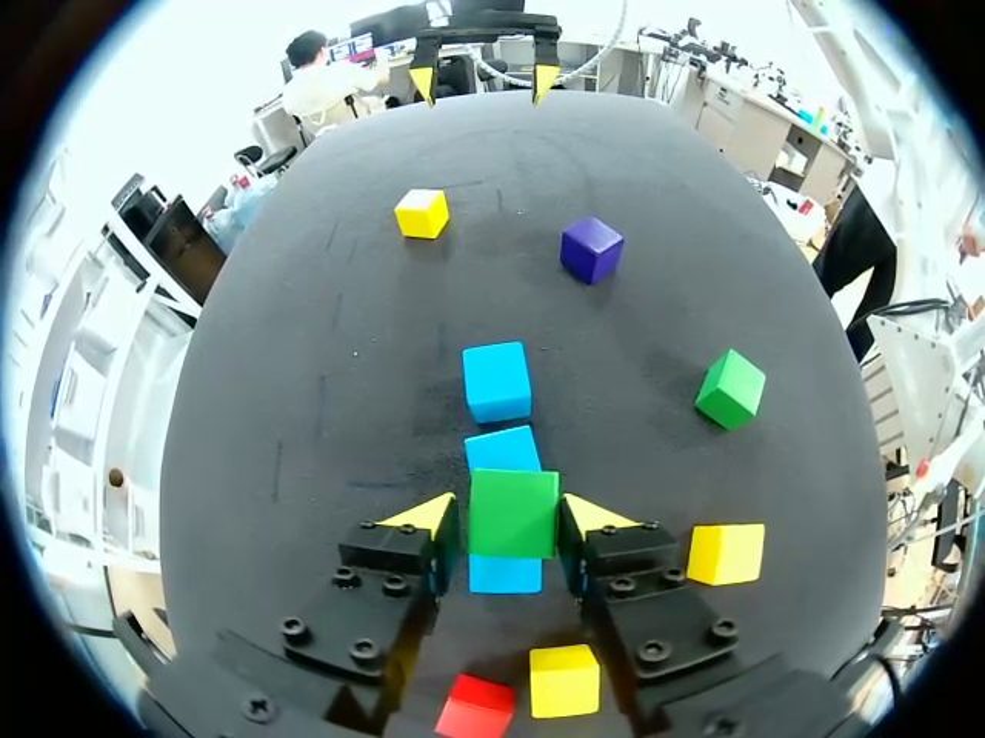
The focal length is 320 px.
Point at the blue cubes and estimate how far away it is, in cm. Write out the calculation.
Position in the image: (497, 380)
Edge pixels: (492, 345), (501, 420)
Apparent size = √((501 − 492)² + (420 − 345)²) = 76 px
Actual size ≈ 3.8 cm
Depth = focal length × actual size / apparent size = 320 × 3.8 / 76 = 16.0 cm
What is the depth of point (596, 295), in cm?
20.9
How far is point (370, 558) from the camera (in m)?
0.07
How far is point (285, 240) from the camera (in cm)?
26.7
